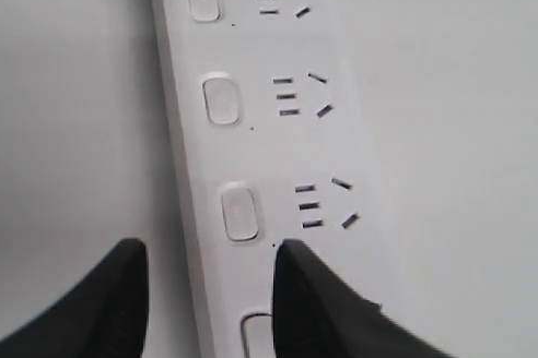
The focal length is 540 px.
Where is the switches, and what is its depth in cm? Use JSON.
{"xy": [241, 214], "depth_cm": 18.1}
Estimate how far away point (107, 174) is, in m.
0.206
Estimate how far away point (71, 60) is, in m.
0.217
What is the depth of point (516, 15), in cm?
27.4
